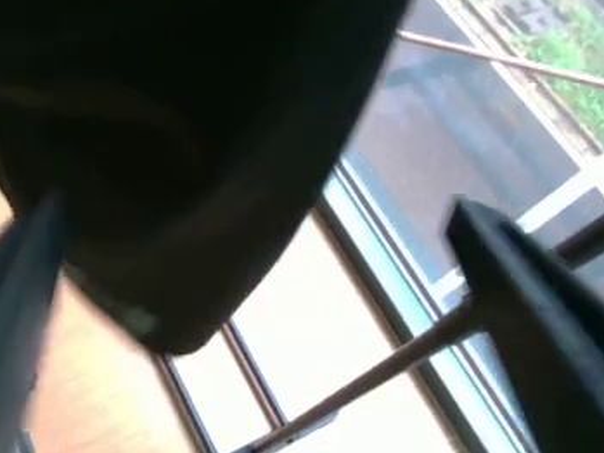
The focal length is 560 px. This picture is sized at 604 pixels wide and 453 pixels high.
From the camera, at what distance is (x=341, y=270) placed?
4.378 ft

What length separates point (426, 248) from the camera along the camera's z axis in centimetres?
133.3

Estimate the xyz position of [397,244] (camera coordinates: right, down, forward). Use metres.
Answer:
(0.213, 0.043, 1.361)

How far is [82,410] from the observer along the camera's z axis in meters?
0.992

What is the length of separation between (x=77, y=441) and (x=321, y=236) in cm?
71.0

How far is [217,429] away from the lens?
41.70 inches

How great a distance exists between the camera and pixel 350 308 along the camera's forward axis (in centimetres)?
129.0

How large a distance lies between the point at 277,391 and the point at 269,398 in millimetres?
26

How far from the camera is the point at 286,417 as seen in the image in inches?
44.10

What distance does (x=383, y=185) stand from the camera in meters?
1.404

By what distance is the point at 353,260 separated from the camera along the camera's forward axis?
134.7 centimetres

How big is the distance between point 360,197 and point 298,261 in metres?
0.231

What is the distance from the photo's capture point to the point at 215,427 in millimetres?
1060

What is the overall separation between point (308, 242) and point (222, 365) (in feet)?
1.233

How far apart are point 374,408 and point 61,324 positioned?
2.196 feet

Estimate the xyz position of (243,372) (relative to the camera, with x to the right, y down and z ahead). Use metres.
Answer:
(-0.125, 0.299, 1.135)

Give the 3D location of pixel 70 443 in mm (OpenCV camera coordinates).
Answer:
(-424, 397, 958)

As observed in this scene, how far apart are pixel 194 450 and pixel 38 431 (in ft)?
0.953
